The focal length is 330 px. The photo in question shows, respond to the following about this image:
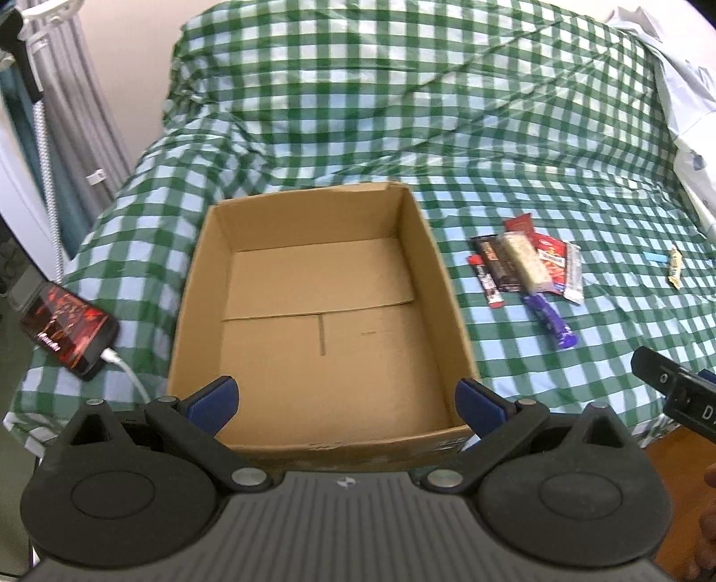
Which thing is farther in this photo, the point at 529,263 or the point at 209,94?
the point at 209,94

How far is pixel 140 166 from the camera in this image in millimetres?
464

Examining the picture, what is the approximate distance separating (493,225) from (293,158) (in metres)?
0.439

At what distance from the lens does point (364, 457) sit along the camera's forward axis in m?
0.272

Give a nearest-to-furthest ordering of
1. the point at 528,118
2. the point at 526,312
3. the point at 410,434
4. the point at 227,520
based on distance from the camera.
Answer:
the point at 227,520
the point at 410,434
the point at 526,312
the point at 528,118

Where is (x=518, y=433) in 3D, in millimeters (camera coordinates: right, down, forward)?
(44, 35, 73)

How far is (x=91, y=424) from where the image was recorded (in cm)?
7.0

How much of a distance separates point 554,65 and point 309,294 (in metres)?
0.744

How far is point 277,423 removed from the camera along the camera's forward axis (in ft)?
1.135

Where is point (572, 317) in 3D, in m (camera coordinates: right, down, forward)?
(0.347, 0.028, 0.433)

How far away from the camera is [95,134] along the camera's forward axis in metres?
0.650

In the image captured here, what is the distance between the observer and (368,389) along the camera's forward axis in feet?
1.212

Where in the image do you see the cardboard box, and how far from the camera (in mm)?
(313, 309), 440 mm

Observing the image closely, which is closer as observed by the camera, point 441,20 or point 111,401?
point 111,401

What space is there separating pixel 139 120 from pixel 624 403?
1.302 m

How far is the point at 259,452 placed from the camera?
0.246 m

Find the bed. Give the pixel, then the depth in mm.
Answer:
[403, 112], 608 mm

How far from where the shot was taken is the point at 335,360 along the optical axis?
1.295 ft

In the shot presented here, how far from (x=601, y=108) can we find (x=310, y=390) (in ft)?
2.998
